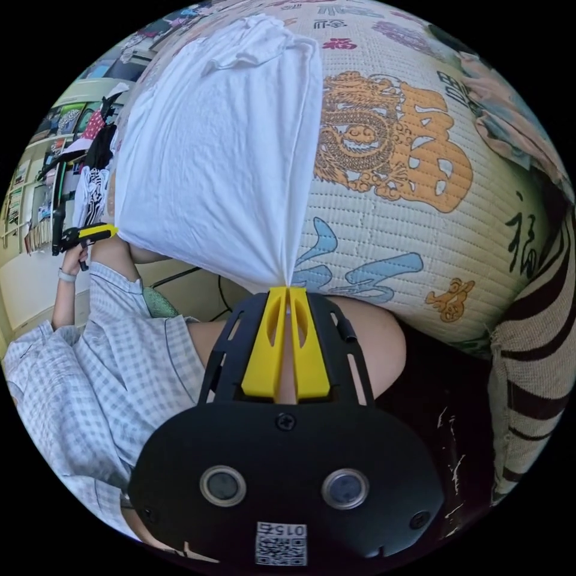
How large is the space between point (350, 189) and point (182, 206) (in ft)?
0.794

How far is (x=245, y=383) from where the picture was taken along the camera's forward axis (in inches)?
2.39

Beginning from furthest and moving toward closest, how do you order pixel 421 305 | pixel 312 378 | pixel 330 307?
pixel 421 305
pixel 330 307
pixel 312 378

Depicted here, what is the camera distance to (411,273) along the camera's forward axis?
0.141 meters

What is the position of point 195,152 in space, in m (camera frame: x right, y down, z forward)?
(-0.134, -0.205, 0.177)

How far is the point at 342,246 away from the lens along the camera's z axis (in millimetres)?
158

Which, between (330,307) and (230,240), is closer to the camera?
(330,307)

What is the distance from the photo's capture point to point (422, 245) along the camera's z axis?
0.421 feet

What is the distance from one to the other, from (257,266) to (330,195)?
0.115 meters

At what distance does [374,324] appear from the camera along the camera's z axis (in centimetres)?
16.1

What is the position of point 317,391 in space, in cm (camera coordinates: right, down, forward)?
(1.2, 3.9, 5.8)

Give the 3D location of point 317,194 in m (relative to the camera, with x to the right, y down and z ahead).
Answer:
(0.031, -0.095, 0.149)

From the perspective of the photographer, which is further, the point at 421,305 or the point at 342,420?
the point at 421,305

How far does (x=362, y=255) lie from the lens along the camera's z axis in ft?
0.507

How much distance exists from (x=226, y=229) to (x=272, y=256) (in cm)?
7.1

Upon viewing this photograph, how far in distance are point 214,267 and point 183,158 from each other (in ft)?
0.620

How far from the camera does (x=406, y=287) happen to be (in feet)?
0.489

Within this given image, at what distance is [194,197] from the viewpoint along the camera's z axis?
0.661ft

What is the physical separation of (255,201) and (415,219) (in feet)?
0.543

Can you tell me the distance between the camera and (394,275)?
149 mm

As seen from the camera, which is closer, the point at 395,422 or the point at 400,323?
the point at 395,422

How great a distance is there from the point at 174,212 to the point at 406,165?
0.325 meters

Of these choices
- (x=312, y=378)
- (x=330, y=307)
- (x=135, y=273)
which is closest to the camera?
(x=312, y=378)
